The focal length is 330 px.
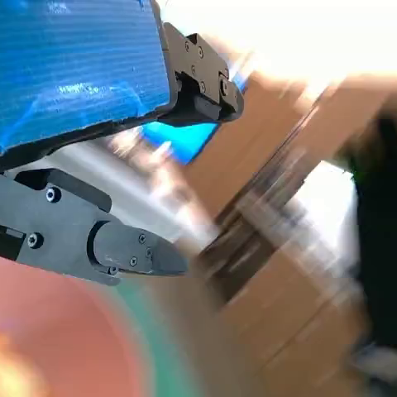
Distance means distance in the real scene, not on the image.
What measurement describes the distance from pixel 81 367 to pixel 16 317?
69mm

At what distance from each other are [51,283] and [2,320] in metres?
0.05

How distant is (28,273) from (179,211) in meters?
0.91

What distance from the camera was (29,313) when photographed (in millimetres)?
265

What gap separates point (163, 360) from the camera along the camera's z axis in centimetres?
47.9

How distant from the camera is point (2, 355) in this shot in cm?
22.4

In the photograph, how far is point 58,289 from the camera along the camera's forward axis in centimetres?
27.5

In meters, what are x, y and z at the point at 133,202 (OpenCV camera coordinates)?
(-0.197, 0.011, 0.974)

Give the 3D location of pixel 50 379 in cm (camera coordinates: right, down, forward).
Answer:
(-11.6, 14.2, 24.5)

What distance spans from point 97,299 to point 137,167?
0.98 m

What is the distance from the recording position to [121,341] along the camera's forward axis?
0.26 metres

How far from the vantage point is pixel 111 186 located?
94.3 centimetres

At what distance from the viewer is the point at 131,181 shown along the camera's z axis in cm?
103.3

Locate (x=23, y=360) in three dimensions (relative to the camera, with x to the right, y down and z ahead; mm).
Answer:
(-141, 130, 249)

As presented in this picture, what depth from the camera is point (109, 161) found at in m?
1.03

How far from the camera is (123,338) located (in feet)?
0.85
